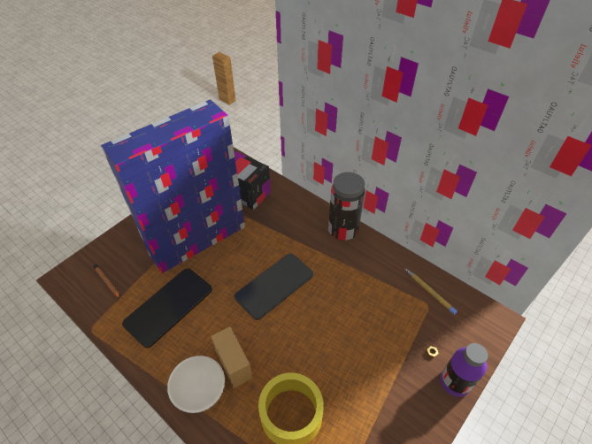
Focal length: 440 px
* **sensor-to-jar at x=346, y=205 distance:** 0.823 m
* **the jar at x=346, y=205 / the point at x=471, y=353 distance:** 0.330 m
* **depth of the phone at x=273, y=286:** 0.823 m
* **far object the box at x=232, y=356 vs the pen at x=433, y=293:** the pen
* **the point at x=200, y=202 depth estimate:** 0.796 m
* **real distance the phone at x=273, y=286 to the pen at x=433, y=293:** 0.296 m
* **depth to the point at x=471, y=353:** 0.632 m
